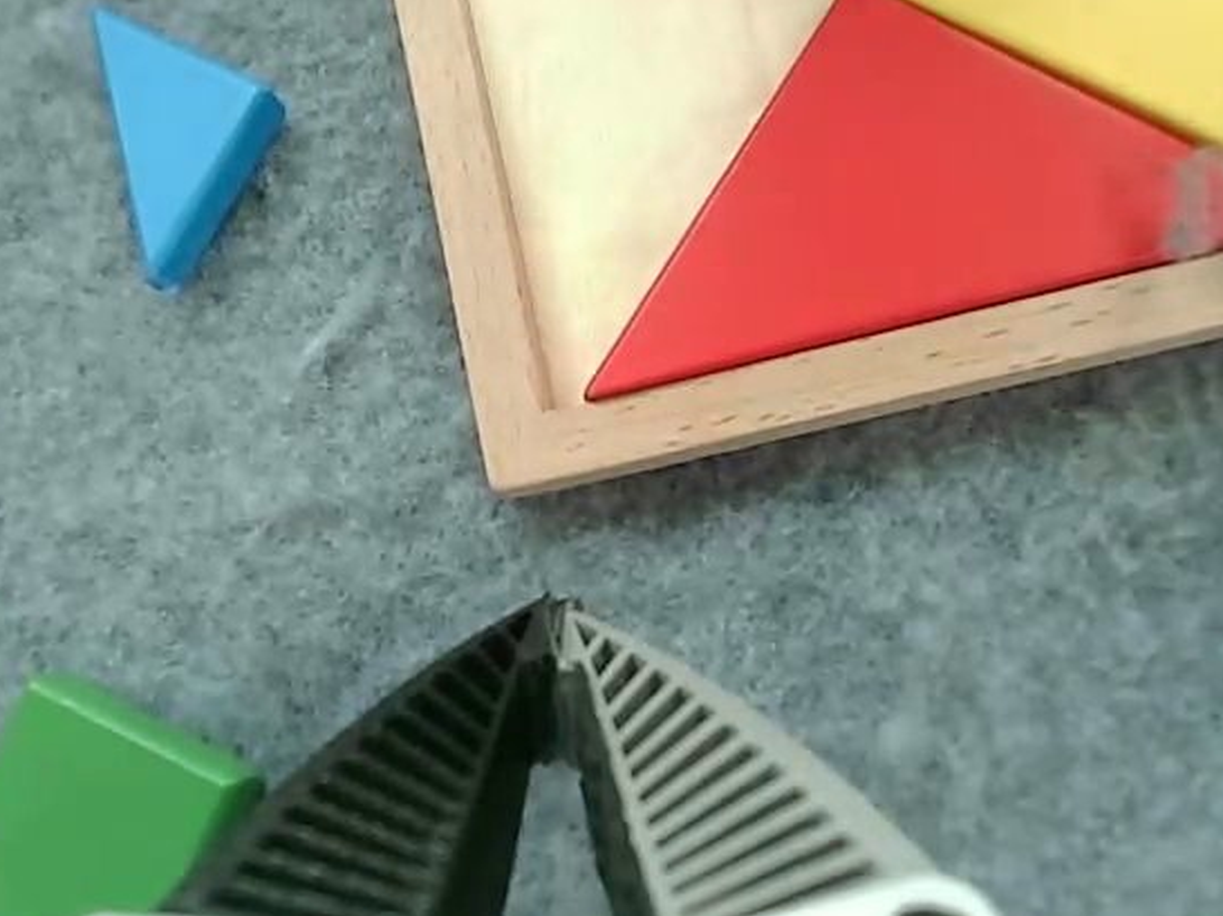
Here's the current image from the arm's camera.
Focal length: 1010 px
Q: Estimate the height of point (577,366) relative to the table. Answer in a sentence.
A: Measured up from the table, point (577,366) is at 0.0 centimetres.
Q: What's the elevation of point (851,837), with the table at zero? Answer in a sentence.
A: Measured up from the table, point (851,837) is at 4.8 centimetres.
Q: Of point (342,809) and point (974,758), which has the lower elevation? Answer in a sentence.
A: Of point (342,809) and point (974,758), point (974,758) is lower.
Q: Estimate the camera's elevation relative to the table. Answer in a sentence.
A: The camera is 13.7 centimetres above the table.
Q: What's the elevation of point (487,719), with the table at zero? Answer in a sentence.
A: Relative to the table, the height of point (487,719) is 3.0 centimetres.
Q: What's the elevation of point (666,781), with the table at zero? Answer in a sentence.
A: Measured up from the table, point (666,781) is at 4.1 centimetres.
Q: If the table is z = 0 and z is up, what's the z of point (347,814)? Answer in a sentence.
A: Point (347,814) is 4.7 centimetres above the table.
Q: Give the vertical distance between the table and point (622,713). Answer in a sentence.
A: Relative to the table, the height of point (622,713) is 3.2 centimetres.
